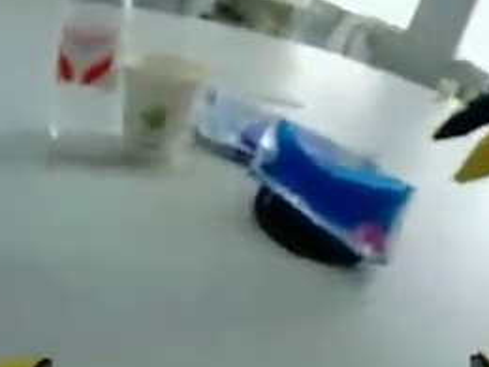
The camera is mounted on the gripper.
Is the bottle at pixel column 87, row 104 the wrong answer to 'which is more to the right in this image, the bottle at pixel column 87, row 104 or the cup?' yes
If the bottle at pixel column 87, row 104 were turned to face the cup, would it be facing to the right or left in the photo? right
If the camera turned toward the blue packet at pixel column 333, row 185 and badly overshot, from which edge of the view would the blue packet at pixel column 333, row 185 leave, right or left? left
